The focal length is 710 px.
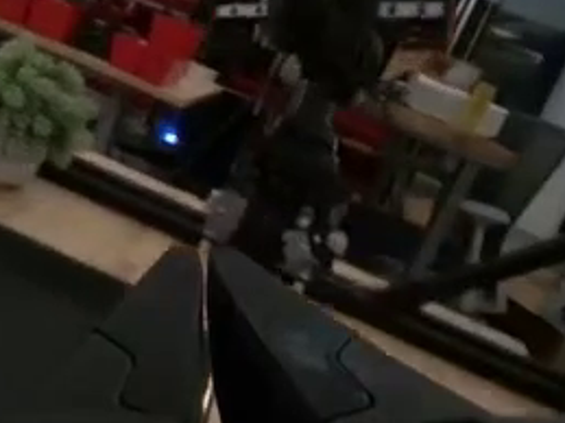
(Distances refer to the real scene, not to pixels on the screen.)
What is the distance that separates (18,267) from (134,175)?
1.222 ft

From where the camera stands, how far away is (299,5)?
0.502 metres

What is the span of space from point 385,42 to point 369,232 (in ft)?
8.335

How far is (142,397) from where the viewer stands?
6.2cm

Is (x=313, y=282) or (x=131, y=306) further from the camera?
(x=313, y=282)

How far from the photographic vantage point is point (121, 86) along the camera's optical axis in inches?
99.87

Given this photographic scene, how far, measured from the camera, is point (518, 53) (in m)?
5.358

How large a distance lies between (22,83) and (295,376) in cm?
64.5

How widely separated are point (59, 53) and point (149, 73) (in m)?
0.347

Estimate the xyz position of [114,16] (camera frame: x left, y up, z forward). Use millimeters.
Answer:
(658, 768, 2674)

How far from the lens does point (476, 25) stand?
17.558 feet

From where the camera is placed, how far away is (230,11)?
58.1cm

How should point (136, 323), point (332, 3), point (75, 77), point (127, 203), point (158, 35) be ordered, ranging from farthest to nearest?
1. point (158, 35)
2. point (127, 203)
3. point (75, 77)
4. point (332, 3)
5. point (136, 323)

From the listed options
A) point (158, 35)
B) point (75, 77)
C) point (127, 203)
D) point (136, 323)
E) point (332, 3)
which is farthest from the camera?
point (158, 35)

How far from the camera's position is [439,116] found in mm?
2621

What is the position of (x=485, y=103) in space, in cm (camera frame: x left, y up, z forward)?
(-68.4, 37.8, 259.0)

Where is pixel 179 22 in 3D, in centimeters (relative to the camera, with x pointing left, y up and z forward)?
(38.9, 71.7, 262.4)

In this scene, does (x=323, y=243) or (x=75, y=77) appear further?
(x=323, y=243)

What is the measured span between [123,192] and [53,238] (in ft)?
0.585

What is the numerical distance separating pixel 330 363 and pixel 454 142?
2.558m

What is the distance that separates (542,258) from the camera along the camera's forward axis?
2.672ft

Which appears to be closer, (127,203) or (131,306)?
(131,306)

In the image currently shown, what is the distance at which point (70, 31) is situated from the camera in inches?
101.09
